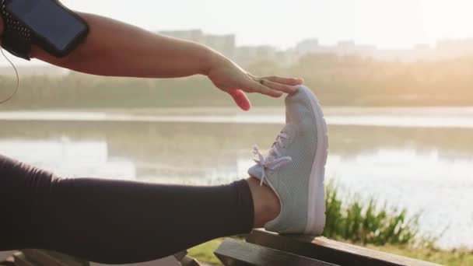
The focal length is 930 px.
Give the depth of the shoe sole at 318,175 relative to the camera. 63.9 inches.
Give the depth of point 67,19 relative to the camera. 61.7 inches.
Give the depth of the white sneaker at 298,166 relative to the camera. 63.8 inches.
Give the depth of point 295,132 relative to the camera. 65.1 inches.
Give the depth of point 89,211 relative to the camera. 57.0 inches.
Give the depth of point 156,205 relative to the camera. 57.8 inches.
